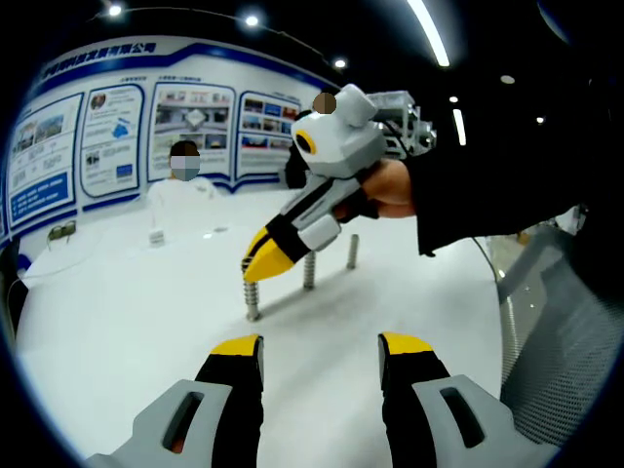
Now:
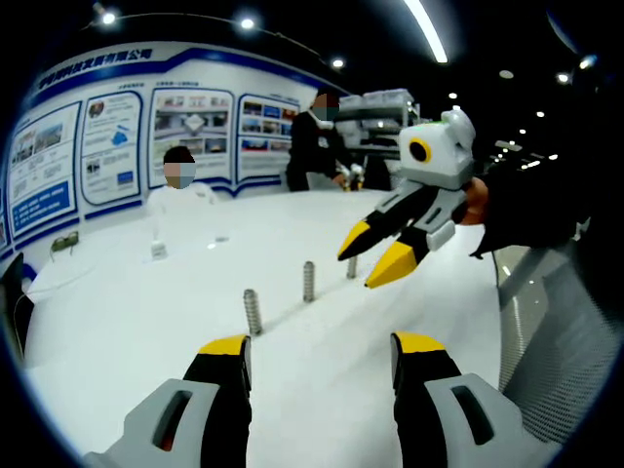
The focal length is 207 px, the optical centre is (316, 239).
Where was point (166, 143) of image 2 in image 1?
[166, 138]
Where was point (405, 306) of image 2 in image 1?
[405, 296]
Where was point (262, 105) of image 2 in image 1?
[263, 103]
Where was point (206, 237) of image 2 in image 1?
[205, 228]
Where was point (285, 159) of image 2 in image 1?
[284, 157]
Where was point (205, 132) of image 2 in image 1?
[205, 127]
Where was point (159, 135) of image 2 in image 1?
[159, 129]
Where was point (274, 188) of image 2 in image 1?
[273, 185]
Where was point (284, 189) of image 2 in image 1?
[282, 186]
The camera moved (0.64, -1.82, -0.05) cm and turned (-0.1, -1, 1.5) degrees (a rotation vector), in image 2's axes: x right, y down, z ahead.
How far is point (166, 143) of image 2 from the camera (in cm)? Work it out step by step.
In image 1: (166, 138)
Lens distortion: too large to triangulate
Estimated depth ≈ 145.1 cm
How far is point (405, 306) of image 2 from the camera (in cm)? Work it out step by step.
In image 1: (405, 296)
Lens distortion: too large to triangulate
Estimated depth ≈ 26.4 cm
